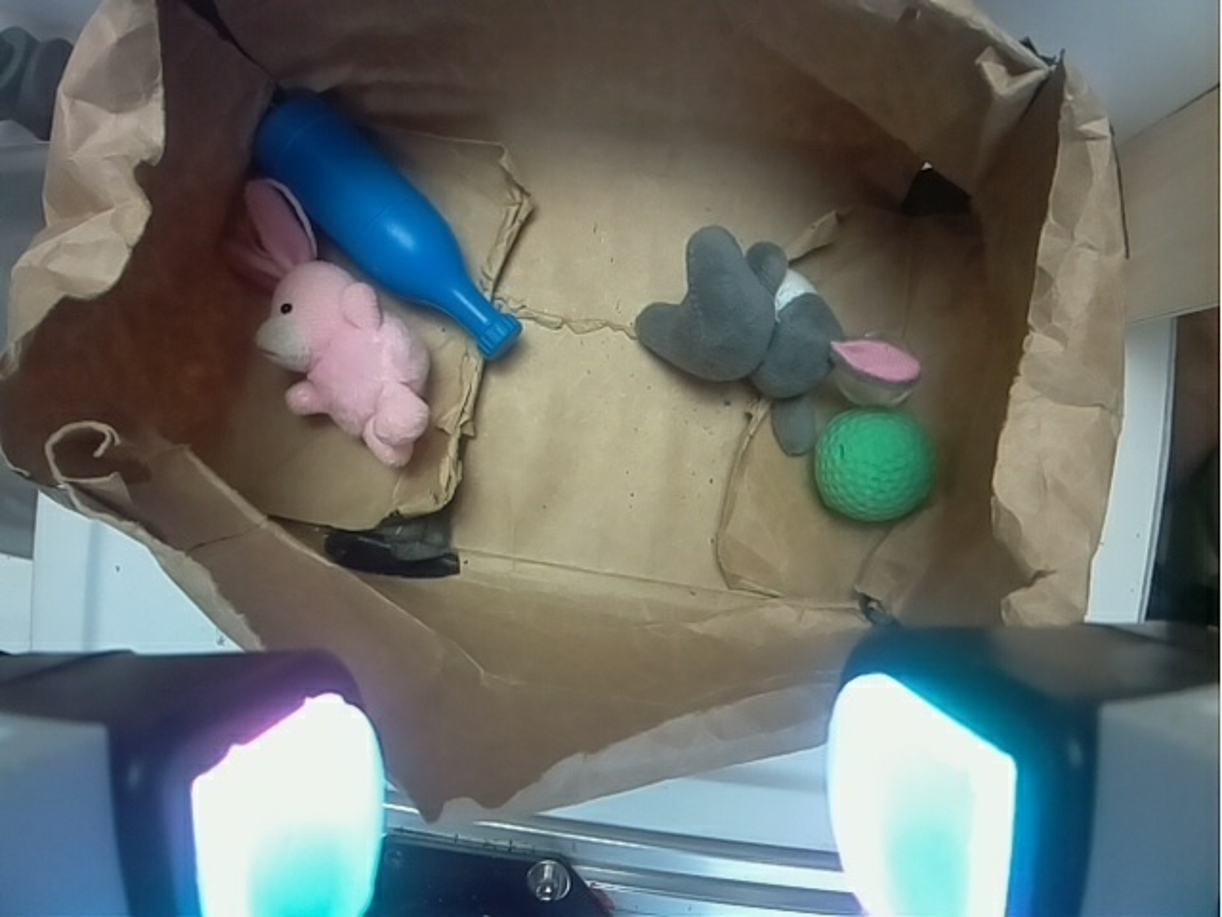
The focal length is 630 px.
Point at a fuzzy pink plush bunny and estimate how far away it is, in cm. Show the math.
Location: (344, 344)
Opposite edges: (281, 363), (370, 285)
Apparent span = √((370 − 281)² + (363 − 285)²) = 118 px
Actual span ≈ 4.2 cm
Distance = focal length × actual span ÷ apparent span = 630 × 4.2 ÷ 118 = 22.4 cm
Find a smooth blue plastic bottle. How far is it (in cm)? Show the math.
Location: (373, 211)
Opposite edges: (269, 109), (509, 349)
Apparent span = √((509 − 269)² + (349 − 109)²) = 339 px
Actual span ≈ 12.4 cm
Distance = focal length × actual span ÷ apparent span = 630 × 12.4 ÷ 339 = 23.0 cm
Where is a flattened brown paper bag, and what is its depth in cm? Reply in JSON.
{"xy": [573, 612], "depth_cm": 23.1}
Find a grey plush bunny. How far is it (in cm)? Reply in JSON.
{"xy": [755, 335], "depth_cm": 19.6}
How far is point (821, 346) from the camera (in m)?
0.198
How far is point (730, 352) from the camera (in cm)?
20.0
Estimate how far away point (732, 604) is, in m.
0.246
